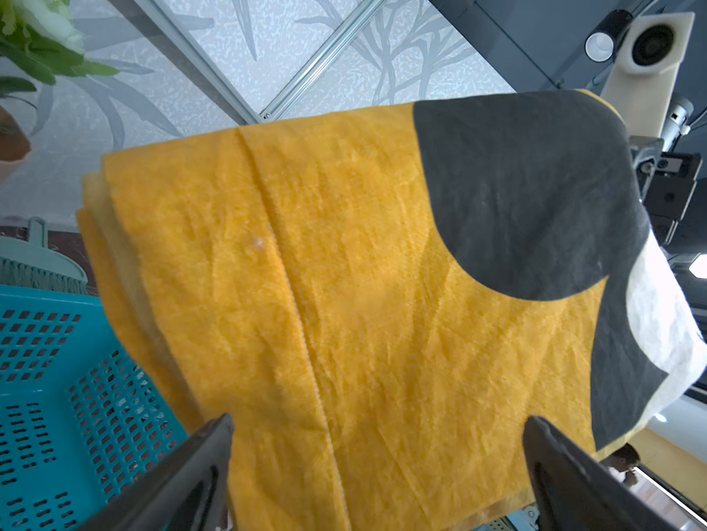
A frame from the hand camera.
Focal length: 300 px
Could you tell me the side and height adjustment to line the gripper up with the hanging pillowcase at (342, 276)? Use a full sentence.
For the TCP to aim directly at the hanging pillowcase at (342, 276), the required in-plane correction is 14 millimetres to the left and 26 millimetres up.
Give the depth of the hanging pillowcase at (342, 276) relative to the camera. Use a full sentence.
Along the camera's viewing axis, the hanging pillowcase at (342, 276) is 128 millimetres out.
